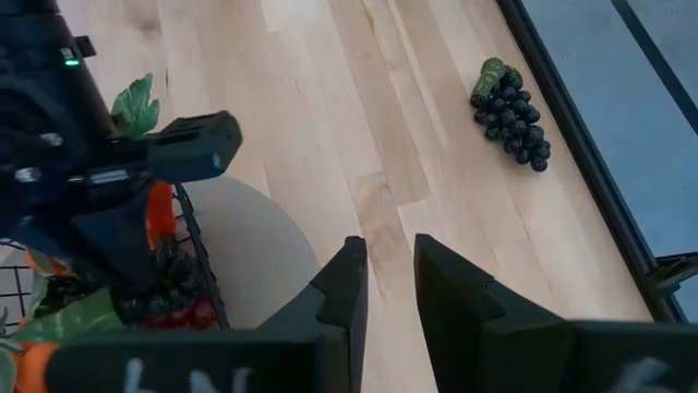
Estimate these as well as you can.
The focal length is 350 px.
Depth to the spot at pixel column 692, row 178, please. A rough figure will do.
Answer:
Close to 1.28 metres.
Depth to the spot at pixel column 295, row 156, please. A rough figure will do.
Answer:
Close to 0.44 metres.
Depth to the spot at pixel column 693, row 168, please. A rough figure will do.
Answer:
Close to 1.29 metres.
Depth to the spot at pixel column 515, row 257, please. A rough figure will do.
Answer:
Close to 0.41 metres.
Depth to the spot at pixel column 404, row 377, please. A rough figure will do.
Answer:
Close to 0.37 metres.
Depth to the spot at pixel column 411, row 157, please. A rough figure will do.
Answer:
Close to 0.45 metres.
